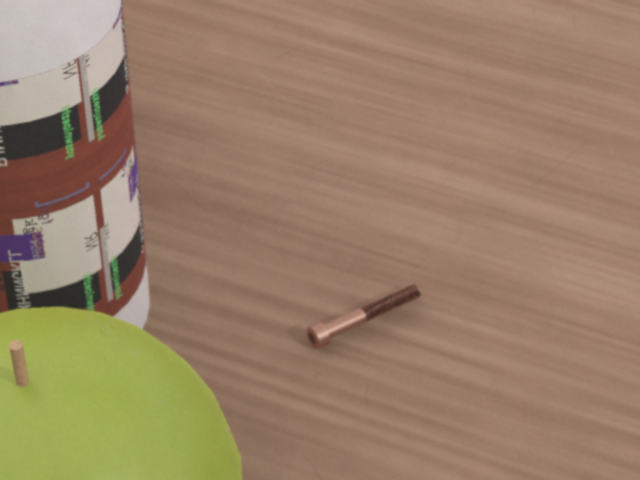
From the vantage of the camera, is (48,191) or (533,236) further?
(533,236)

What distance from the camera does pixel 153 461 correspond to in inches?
11.73

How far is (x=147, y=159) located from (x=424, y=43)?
0.099 m

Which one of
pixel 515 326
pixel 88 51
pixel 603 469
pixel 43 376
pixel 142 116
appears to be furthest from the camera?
pixel 142 116

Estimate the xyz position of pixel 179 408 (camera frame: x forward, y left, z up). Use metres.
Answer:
(0.309, 0.027, -0.032)

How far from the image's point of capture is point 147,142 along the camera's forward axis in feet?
1.528

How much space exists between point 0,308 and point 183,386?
8.1 centimetres

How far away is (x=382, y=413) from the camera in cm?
39.3

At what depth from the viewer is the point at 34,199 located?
14.04 inches

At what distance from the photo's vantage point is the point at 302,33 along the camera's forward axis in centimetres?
50.5

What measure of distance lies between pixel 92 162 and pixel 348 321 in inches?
3.33

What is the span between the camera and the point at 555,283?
1.396 feet

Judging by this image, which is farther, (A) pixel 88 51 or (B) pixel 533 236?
(B) pixel 533 236

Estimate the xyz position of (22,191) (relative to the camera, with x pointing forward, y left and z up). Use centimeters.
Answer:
(35.4, 6.5, 1.1)

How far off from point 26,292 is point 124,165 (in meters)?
0.038

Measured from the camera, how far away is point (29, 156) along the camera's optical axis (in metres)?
0.348

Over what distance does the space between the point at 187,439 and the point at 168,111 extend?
7.38 inches

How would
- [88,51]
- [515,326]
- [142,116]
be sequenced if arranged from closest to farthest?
1. [88,51]
2. [515,326]
3. [142,116]

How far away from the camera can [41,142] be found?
0.347 m

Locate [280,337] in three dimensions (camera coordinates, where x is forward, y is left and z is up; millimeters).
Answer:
(411, 10, -25)

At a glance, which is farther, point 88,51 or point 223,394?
point 223,394

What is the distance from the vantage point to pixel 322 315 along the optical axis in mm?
416

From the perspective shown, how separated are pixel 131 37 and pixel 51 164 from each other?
0.517 ft
